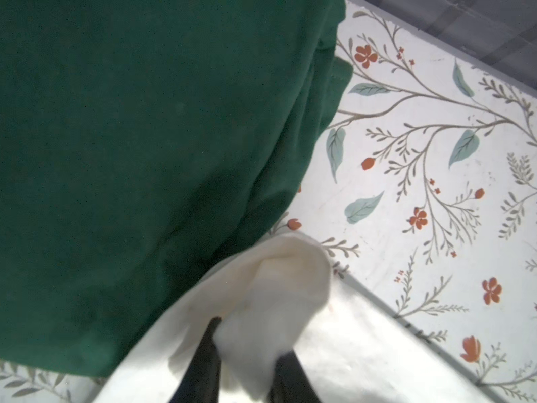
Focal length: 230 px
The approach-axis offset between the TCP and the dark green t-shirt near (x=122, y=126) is 0.030 m.
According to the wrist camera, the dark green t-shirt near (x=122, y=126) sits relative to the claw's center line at 0.073 m up.
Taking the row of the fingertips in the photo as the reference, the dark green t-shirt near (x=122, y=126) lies above it.
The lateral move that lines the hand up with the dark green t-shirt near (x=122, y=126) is 0.046 m left.
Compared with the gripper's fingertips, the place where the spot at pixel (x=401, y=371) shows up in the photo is lower.
